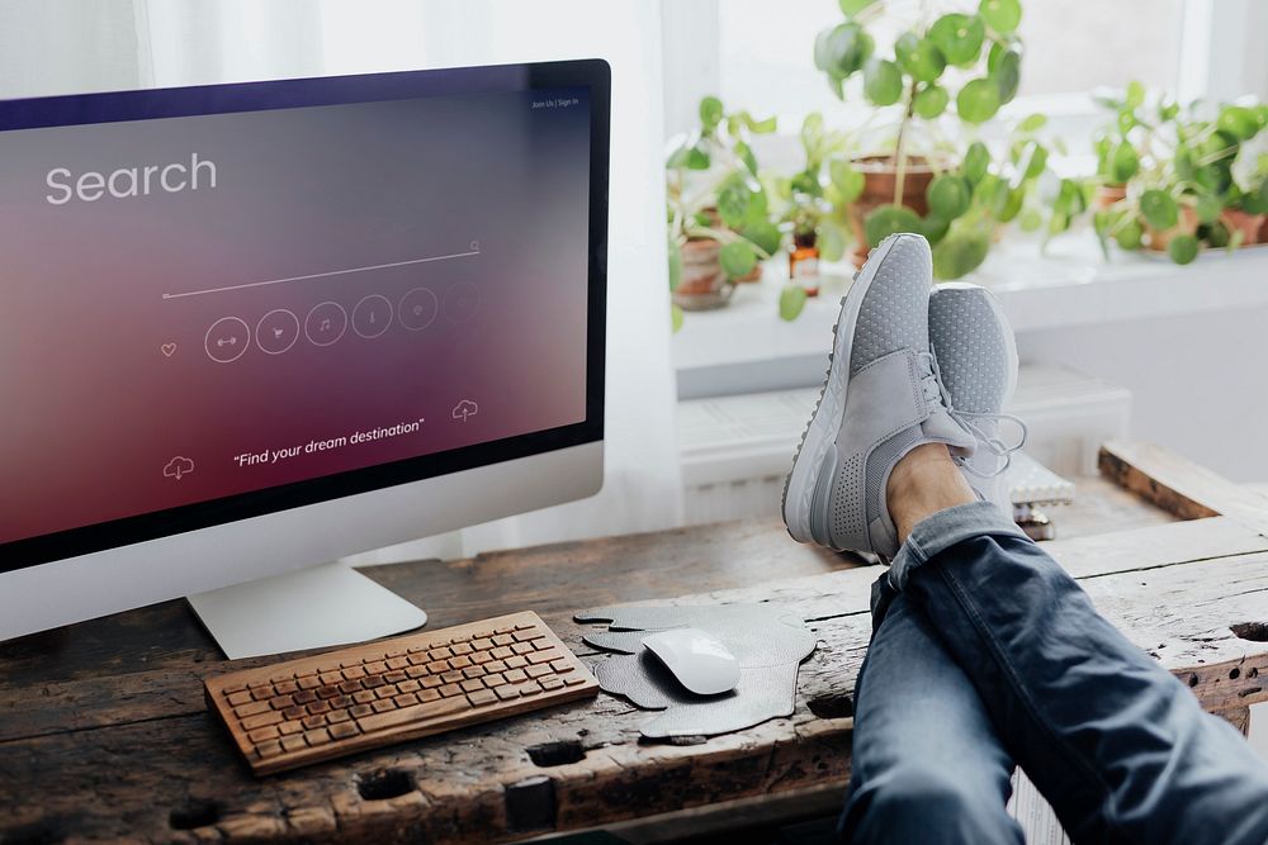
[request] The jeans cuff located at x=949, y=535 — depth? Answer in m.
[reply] 1.541m
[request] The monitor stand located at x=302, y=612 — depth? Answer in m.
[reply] 1.637m
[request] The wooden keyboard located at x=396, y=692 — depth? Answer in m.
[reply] 1.494m
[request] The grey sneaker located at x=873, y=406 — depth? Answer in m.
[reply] 1.708m
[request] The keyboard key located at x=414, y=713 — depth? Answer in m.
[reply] 1.466m
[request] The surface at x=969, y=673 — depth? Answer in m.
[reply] 1.497m
